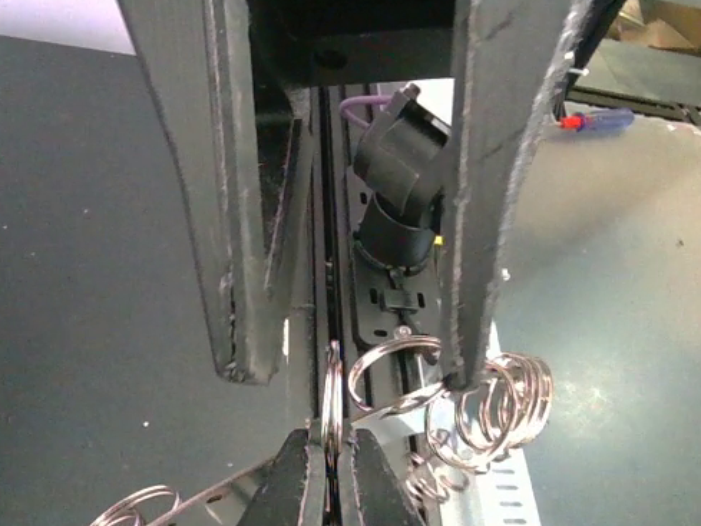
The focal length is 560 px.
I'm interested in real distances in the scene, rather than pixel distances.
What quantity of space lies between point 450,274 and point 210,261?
35 millimetres

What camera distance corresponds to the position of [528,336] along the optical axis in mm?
482

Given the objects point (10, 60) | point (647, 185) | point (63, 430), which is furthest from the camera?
point (647, 185)

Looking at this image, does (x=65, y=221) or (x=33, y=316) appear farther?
(x=65, y=221)

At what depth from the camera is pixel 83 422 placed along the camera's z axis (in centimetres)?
34.9

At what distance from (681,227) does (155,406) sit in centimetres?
57.1

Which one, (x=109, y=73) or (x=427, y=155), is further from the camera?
(x=109, y=73)

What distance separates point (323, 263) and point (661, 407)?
0.302 meters

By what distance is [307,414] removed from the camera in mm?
392

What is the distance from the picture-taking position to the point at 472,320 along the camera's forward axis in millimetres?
84

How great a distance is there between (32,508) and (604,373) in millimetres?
428

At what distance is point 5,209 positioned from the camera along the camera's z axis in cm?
43.4

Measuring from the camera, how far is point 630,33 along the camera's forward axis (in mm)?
2662

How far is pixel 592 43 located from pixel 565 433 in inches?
18.41

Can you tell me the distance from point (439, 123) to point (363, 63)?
0.892ft

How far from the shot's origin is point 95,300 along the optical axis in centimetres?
40.4

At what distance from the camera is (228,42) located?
7.7 cm

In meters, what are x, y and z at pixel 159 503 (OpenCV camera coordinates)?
(-0.114, 0.144, 0.330)

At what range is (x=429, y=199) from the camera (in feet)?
1.315

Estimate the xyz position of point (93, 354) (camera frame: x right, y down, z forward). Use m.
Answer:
(-0.176, 0.063, 0.378)

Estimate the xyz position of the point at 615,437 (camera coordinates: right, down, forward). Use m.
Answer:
(0.204, 0.135, 0.439)

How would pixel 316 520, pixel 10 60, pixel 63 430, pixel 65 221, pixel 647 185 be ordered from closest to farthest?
1. pixel 316 520
2. pixel 63 430
3. pixel 65 221
4. pixel 10 60
5. pixel 647 185

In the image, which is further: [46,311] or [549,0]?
[46,311]
